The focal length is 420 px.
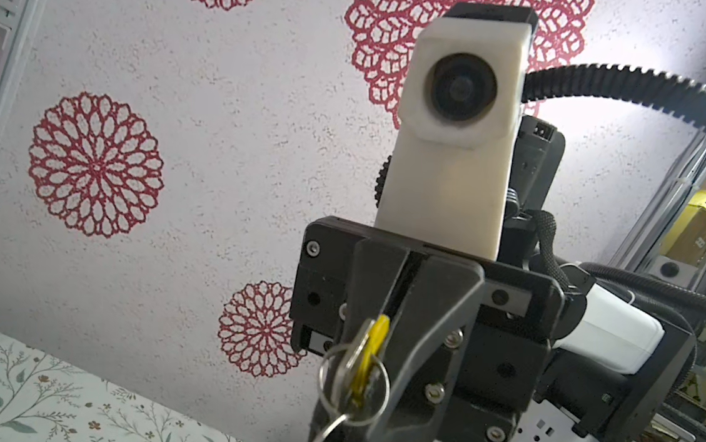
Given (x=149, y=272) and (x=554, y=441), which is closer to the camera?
(x=554, y=441)

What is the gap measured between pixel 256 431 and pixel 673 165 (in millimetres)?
850

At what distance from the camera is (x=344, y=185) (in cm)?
70.7

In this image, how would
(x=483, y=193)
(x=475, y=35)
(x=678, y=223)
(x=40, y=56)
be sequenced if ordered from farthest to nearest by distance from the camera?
(x=678, y=223), (x=40, y=56), (x=483, y=193), (x=475, y=35)

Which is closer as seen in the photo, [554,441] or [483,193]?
[483,193]

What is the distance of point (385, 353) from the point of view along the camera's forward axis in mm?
120

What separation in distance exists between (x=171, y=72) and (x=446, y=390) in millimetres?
622

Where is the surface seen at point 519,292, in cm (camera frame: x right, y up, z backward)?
(6.2, -2.7, -17.2)

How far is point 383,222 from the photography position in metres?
0.19

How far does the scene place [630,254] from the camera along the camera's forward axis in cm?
81.6

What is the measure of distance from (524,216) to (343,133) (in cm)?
46.3

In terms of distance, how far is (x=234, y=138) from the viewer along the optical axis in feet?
2.16

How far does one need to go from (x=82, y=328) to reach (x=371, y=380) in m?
0.73

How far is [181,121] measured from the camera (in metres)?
0.64

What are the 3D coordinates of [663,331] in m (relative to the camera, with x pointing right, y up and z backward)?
(0.282, -0.099, -0.432)

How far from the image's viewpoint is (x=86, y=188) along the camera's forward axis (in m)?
0.62

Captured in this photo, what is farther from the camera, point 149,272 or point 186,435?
point 149,272

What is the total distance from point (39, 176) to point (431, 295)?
27.52 inches

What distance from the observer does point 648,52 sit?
2.560 feet

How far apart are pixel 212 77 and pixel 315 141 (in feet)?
0.60

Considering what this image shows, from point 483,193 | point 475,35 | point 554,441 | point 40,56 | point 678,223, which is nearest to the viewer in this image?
point 475,35

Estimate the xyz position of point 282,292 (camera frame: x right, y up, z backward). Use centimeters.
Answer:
(-12.8, -11.6, -71.2)

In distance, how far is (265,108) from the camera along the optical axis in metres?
0.66
